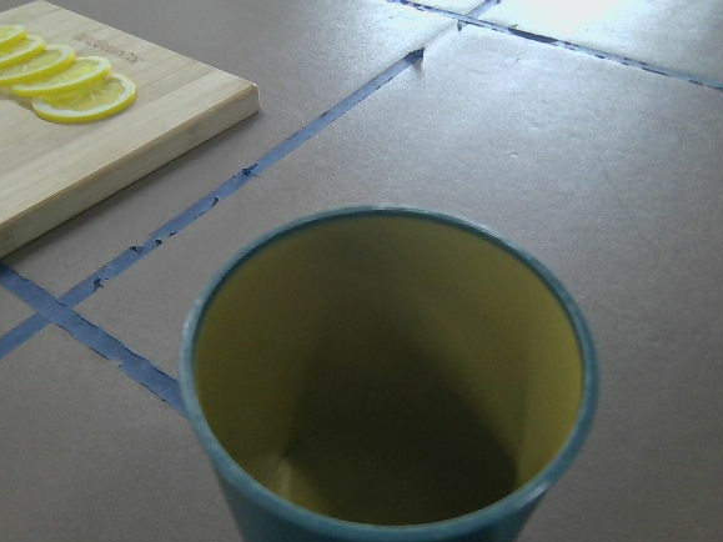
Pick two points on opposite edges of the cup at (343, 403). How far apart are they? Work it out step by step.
Real size: about 7.5 cm
Edge pixels: (185, 403), (595, 403)
Size in the image = 595 - 185 = 410 px
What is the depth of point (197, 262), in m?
0.27
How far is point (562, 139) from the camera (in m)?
0.35
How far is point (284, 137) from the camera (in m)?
0.35
